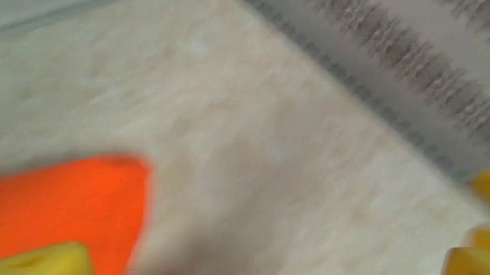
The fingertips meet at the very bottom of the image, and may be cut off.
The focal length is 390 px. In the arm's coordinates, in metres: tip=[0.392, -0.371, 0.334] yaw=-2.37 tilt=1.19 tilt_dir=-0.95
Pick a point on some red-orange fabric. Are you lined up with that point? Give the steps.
Red-orange fabric: pixel (87, 201)
Going straight down, the gripper lands: below the picture
Error right in the picture ≈ -0.078 m
Error up in the picture ≈ 0.145 m
Picture right, in the arm's axes = (cos(yaw), sin(yaw)) = (cos(-2.37), sin(-2.37)) = (-0.717, -0.697)
Picture up, in the arm's axes = (-sin(yaw), cos(yaw)) = (0.697, -0.717)
Move = error right × picture right + error up × picture up = -0.078 × (-0.717, -0.697) + 0.145 × (0.697, -0.717) = (0.157, -0.050) m
Target = tip + move = (0.392, -0.371) + (0.157, -0.050) = (0.549, -0.421) m
Distance to move = √(0.157² + (-0.050)²) = 0.165 m
Lined up (within 0.02 m)? 0.165 ≥ 0.02, so no
